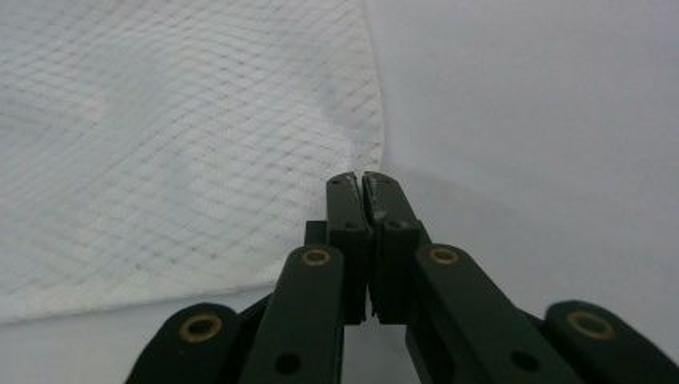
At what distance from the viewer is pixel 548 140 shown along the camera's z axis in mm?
117

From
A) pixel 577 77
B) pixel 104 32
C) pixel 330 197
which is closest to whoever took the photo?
pixel 330 197

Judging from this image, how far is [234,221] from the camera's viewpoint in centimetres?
13.2

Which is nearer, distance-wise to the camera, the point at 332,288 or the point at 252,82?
the point at 332,288

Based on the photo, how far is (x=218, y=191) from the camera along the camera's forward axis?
0.137 metres

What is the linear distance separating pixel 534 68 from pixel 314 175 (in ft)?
0.292

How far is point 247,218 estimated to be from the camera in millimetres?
132

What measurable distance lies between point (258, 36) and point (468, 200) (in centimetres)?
11.6

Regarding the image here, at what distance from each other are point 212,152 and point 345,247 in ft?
0.285

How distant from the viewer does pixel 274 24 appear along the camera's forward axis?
0.157 m

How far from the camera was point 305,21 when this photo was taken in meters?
0.154

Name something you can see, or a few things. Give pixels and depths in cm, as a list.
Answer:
- bag (176, 143): 14.4 cm

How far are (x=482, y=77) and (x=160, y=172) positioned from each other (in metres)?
0.132

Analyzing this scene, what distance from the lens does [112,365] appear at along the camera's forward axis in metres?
0.122

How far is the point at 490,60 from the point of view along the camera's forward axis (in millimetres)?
131

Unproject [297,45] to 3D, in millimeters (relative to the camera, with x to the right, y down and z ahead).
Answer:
(-18, -64, 151)

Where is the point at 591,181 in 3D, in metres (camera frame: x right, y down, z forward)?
(0.081, -0.004, 0.111)

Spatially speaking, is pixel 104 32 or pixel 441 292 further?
pixel 104 32
